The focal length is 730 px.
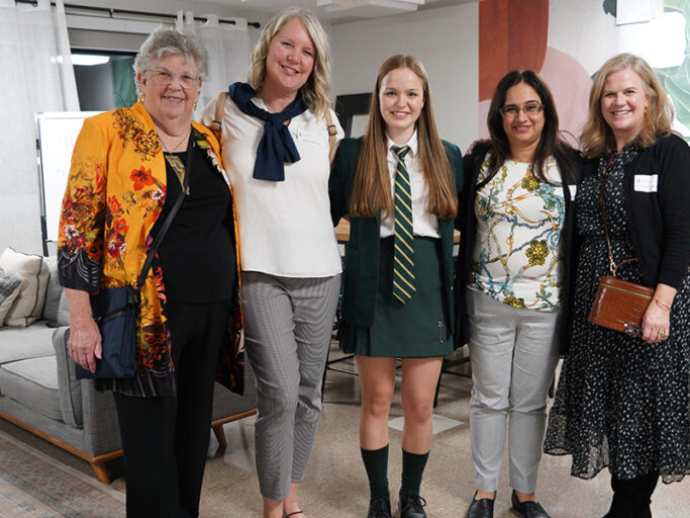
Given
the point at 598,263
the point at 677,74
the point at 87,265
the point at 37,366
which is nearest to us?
the point at 87,265

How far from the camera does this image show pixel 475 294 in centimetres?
224

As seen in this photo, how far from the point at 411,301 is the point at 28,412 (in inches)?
72.9

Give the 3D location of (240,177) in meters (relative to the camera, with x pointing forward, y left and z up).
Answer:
(2.01, 0.28, 0.22)

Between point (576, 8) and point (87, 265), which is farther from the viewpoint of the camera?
point (576, 8)

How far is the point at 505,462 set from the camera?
293 cm

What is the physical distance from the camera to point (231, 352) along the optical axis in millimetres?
2072

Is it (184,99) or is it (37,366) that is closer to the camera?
(184,99)

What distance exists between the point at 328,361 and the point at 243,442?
109cm

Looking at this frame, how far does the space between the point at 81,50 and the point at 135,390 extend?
5002 millimetres

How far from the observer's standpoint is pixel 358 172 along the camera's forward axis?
7.12ft

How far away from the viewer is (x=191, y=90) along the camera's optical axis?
187cm

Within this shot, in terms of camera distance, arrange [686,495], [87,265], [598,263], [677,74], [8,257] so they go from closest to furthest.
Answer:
[87,265], [598,263], [686,495], [8,257], [677,74]

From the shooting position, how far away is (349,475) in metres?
2.81

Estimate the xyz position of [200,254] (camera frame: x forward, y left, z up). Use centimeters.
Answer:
(186, 36, 1)

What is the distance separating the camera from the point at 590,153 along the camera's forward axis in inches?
85.1

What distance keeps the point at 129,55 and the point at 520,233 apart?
5092mm

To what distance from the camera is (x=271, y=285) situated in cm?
204

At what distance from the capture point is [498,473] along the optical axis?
2.54m

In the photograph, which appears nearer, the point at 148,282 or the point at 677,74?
the point at 148,282

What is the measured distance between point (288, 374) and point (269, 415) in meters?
0.14

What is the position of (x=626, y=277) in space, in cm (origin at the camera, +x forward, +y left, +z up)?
(201, -78, -5)

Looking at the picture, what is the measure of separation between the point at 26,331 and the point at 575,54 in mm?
4243
